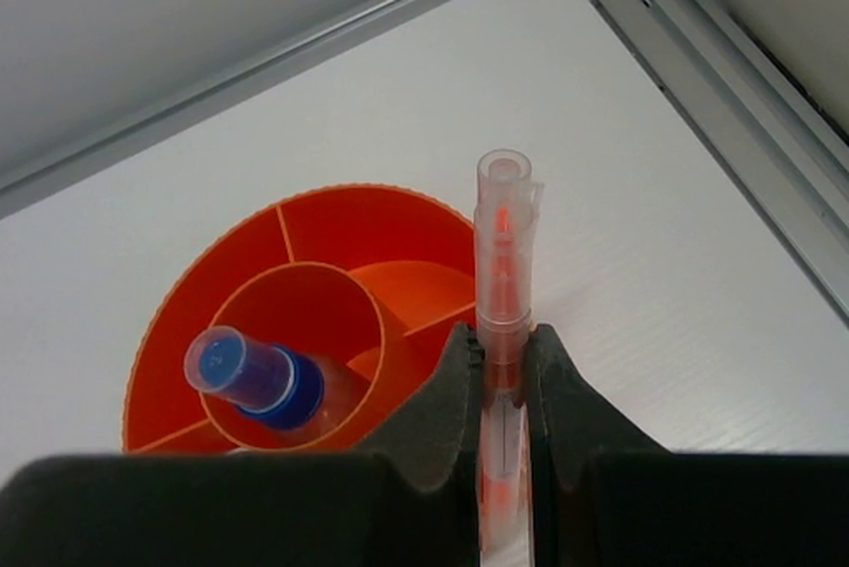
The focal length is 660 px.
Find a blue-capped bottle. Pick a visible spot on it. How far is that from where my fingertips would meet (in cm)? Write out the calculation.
Where the fingertips would meet: pixel (506, 342), depth ≈ 14.9 cm
Blue-capped bottle: pixel (301, 396), depth ≈ 18.5 cm
Ahead = object depth − fingertip depth = 18.5 − 14.9 = 3.6 cm
Right of the fingertips ≈ -5.9 cm
Down from the fingertips ≈ 2.1 cm
Distance = √(ahead² + right² + down²) = √(3.6² + (-5.9)² + 2.1²) = 7.2 cm
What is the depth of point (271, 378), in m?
0.17
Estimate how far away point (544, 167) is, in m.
0.36
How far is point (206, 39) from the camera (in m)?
0.44
